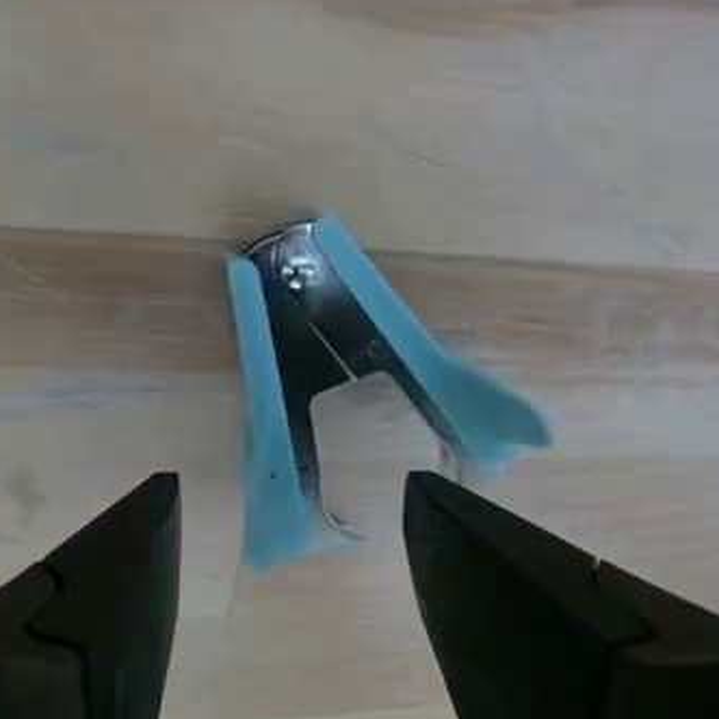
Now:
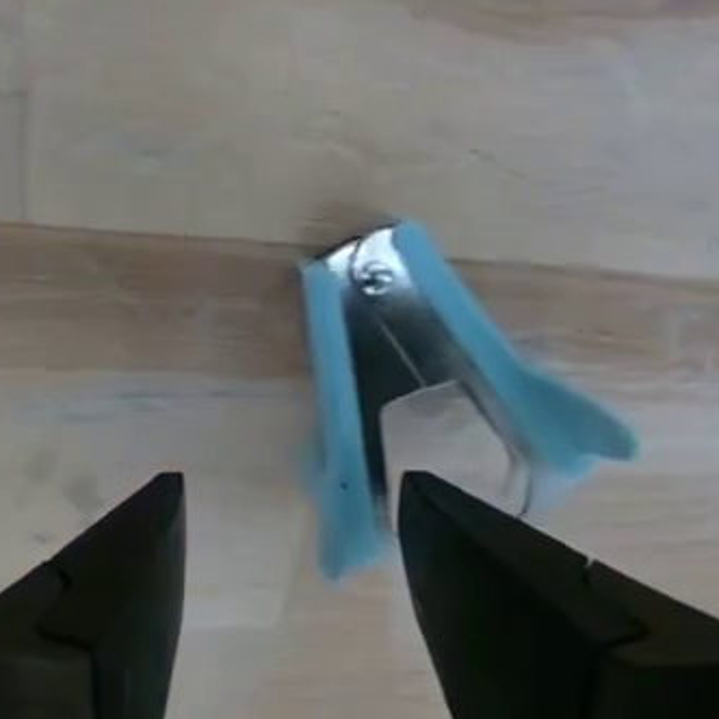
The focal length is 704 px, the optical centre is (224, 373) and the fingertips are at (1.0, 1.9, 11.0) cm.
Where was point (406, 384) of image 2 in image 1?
[333, 376]
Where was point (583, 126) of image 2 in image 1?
[502, 119]
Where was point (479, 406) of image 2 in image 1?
[410, 396]
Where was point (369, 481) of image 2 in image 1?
[297, 472]
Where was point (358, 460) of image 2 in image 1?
[286, 451]
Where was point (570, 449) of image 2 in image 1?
[493, 438]
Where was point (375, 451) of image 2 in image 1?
[305, 442]
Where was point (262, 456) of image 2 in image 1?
[199, 449]
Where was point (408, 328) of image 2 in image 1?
[332, 320]
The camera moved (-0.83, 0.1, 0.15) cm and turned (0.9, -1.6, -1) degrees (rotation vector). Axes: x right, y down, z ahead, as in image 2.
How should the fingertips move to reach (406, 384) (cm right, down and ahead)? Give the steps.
In image 1: (333, 376)
Lens distortion: small
Corrected for the turn = (333, 376) rotated by (-0.9, 1.6, 1) degrees = (353, 389)
Disparity in x = 353 - 406 = -53 px
Pixels from centre = 353 - 224 = 129 px
Depth = (focal length * move right - pixels from centre * move ahead) / disparity = (704 * (-0.83) - 129 * 0.15) / (-53) = (-584.32 - 19.35) / (-53) = -603.67 / (-53) = 11.4 cm
Right of the camera = (x - centre x) * depth / focal length = (406 - 224) * 11.4 / 704 = 2.9 cm
Down from the camera = (y - centre y) * depth / focal length = (384 - 373) * 11.4 / 704 = 0.2 cm
From the fingertips = (right, down, depth) - fingertips = (2.9, 0.2, 11.4) - (1.0, 1.9, 11.0) = (1.9, -1.7, 0.4) cm
Would closing now pinch that exact spot? maybe
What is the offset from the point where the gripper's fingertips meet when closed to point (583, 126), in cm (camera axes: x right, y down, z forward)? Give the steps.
In image 1: (502, 119)
Lens distortion: small
Corrected for the turn = (502, 119) rotated by (-0.9, 1.6, 1) degrees = (528, 134)
Disparity in x = 528 - 583 = -55 px
Pixels from centre = 528 - 224 = 304 px
Depth = (focal length * move right - pixels from centre * move ahead) / disparity = (704 * (-0.83) - 304 * 0.15) / (-55) = (-584.32 - 45.6) / (-55) = -629.92 / (-55) = 11.5 cm
Right of the camera = (x - centre x) * depth / focal length = (583 - 224) * 11.5 / 704 = 5.9 cm
Down from the camera = (y - centre y) * depth / focal length = (126 - 373) * 11.5 / 704 = -4.0 cm
From the fingertips = (right, down, depth) - fingertips = (5.9, -4.0, 11.5) - (1.0, 1.9, 11.0) = (4.9, -5.9, 0.5) cm
Would closing now pinch that exact spot? no
